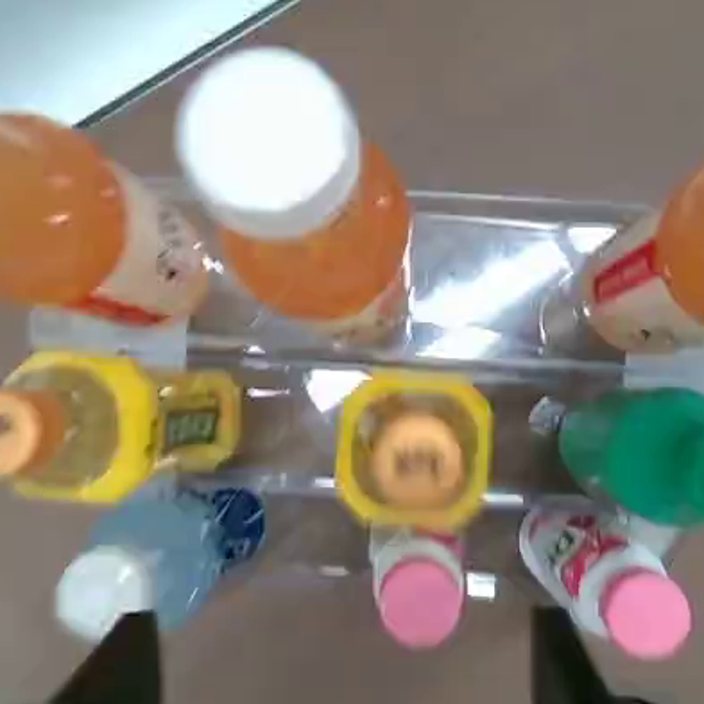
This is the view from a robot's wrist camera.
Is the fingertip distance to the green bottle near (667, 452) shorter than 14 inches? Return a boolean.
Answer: true
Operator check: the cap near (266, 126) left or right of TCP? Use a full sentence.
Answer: Relative to the gripper, the cap near (266, 126) is on the left.
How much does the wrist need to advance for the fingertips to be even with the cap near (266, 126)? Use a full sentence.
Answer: Measured along the approach axis, the fingertips are short of the cap near (266, 126) by 0.007 meters.
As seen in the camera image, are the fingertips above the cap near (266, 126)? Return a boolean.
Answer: False.
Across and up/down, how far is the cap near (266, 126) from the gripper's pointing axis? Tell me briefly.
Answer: Shift 0.018 meters to the left and 0.109 meters up.
